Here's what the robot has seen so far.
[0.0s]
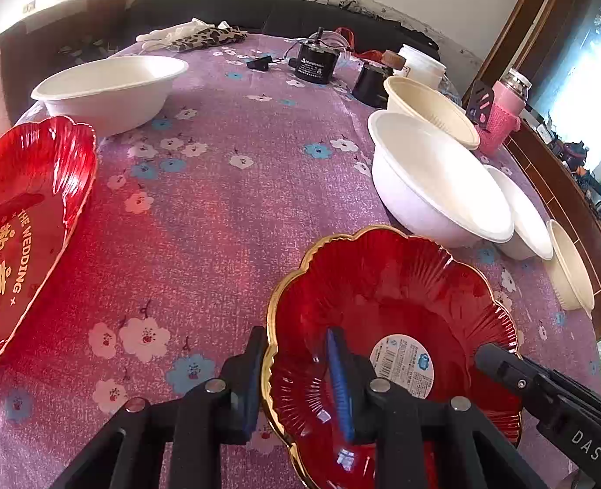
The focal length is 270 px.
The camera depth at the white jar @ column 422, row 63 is 32.0 cm.
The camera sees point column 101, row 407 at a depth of 8.1 cm.
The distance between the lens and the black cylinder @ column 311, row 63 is 33.0 cm.
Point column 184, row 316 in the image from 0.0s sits 12.3 cm from the camera.
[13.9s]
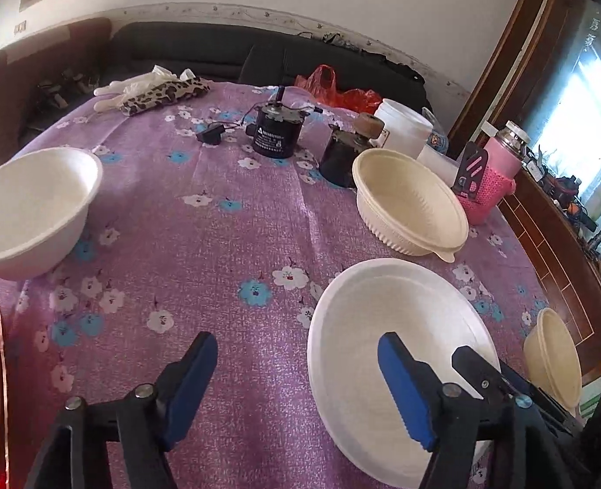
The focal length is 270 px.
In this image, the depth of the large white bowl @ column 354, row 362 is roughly 16.8 cm.
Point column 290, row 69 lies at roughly 111.9 cm from the camera.
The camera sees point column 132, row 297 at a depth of 15.8 cm.
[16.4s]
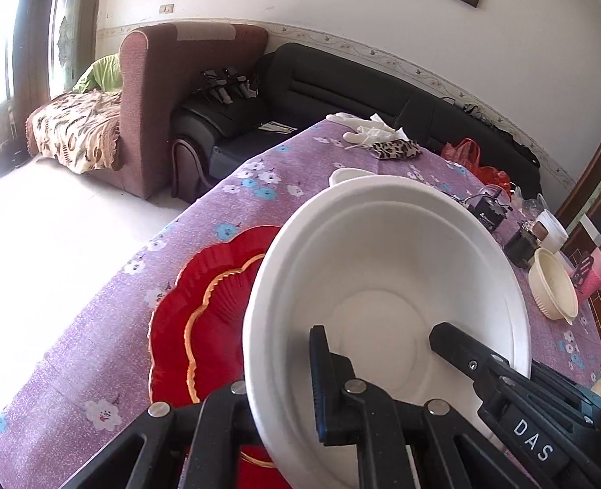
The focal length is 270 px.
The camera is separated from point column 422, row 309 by 15.0 cm.
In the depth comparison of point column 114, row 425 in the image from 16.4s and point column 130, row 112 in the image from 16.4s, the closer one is point column 114, row 425 in the image from 16.4s.
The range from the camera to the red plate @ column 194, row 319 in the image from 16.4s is 15.6 cm.
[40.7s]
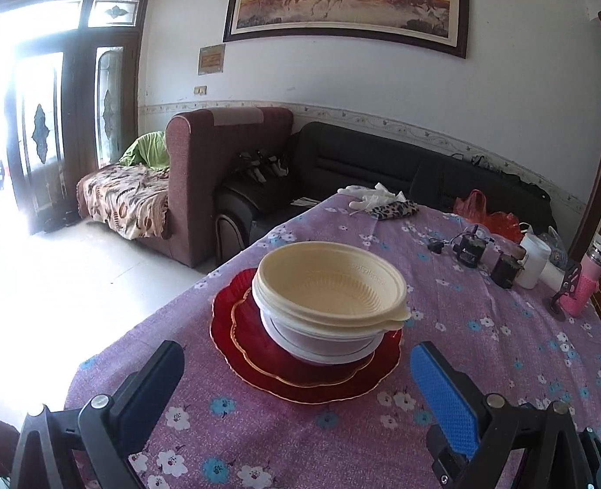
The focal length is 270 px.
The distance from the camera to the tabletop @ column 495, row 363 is 27.8 cm.
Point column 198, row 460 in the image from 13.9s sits 10.5 cm from the camera.
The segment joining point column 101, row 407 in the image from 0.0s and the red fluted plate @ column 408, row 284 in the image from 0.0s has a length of 18.5 cm.
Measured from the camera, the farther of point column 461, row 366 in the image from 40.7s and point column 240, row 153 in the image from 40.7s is point column 240, row 153 in the image from 40.7s.
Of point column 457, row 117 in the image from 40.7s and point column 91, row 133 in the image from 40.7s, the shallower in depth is point column 457, row 117 in the image from 40.7s.
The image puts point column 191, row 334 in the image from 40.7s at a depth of 27.5 cm.
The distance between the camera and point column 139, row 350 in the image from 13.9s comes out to 13.7 cm.
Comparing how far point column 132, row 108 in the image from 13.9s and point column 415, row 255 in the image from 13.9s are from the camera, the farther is point column 132, row 108 in the image from 13.9s.
